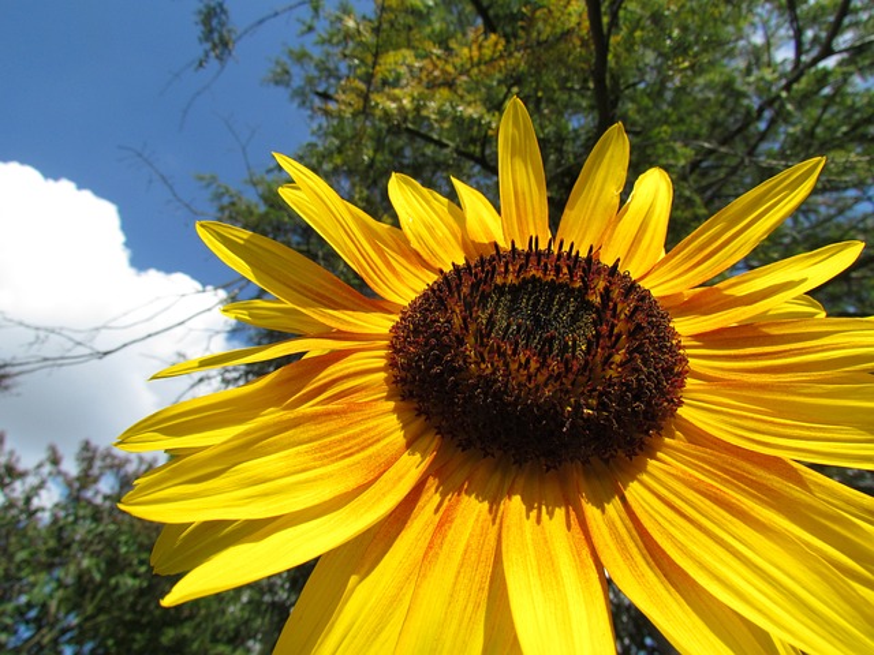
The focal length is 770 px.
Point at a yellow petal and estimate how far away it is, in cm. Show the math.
Position in the image: (277, 464)
Opposite edges: (124, 508), (419, 420)
Apparent size = √((419 - 124)² + (508 - 420)²) = 308 px
Real size ≈ 7.2 cm
Distance = focal length · real size / apparent size = 770 · 7.2 / 308 = 18.0 cm
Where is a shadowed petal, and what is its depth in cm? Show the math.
Position in the image: (732, 231)
Opposite edges: (652, 291), (824, 163)
Apparent size = √((824 - 652)² + (291 - 163)²) = 214 px
Real size ≈ 6.5 cm
Distance = focal length · real size / apparent size = 770 · 6.5 / 214 = 23.4 cm
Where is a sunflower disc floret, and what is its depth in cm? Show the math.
Position in the image: (541, 358)
Opposite edges: (393, 339), (683, 374)
Apparent size = √((683 - 393)² + (374 - 339)²) = 292 px
Real size ≈ 7.7 cm
Distance = focal length · real size / apparent size = 770 · 7.7 / 292 = 20.3 cm
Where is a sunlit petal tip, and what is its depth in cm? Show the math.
Position in the image: (522, 178)
Opposite edges: (514, 98), (527, 242)
Apparent size = √((527 - 514)² + (242 - 98)²) = 145 px
Real size ≈ 4.8 cm
Distance = focal length · real size / apparent size = 770 · 4.8 / 145 = 25.5 cm
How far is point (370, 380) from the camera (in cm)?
21.7
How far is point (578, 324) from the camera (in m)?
0.21
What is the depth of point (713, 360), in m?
0.22
